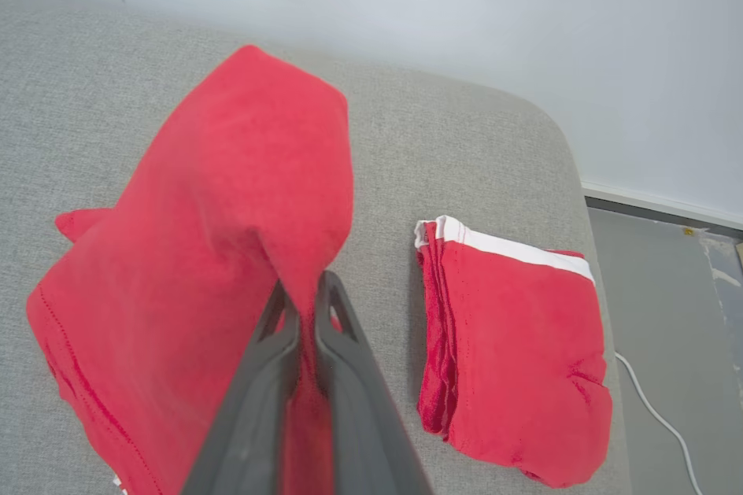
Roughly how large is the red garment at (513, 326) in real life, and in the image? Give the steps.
Real size ≈ 14.9 cm
Opposite edges: (513, 242), (515, 466)
Size in pixels = √((515 - 513)² + (466 - 242)²) = 224 px
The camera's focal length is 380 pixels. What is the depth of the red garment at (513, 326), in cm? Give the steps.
Distance from the camera = focal length × real size / size in pixels = 380 × 14.9 / 224 = 25.3 cm
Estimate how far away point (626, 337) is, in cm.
69.5
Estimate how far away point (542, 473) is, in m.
0.23
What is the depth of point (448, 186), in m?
0.33
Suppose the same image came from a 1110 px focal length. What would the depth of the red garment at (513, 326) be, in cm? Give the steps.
Distance from the camera = focal length × real size / size in pixels = 1110 × 14.9 / 224 = 73.8 cm
